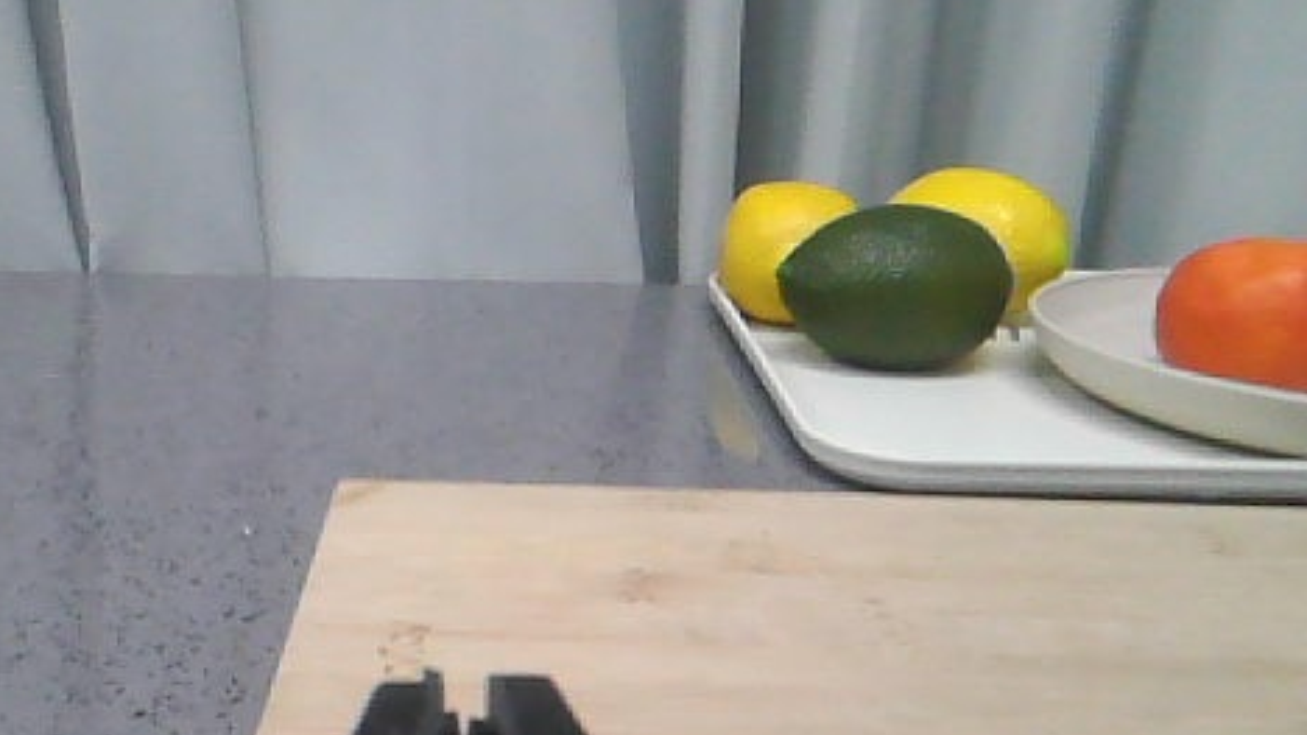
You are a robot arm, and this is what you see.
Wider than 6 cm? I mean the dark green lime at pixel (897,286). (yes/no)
yes
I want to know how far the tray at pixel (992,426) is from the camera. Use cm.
48.6 cm
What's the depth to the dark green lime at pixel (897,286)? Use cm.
51.6 cm
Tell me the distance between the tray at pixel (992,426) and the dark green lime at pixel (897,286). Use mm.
65 mm
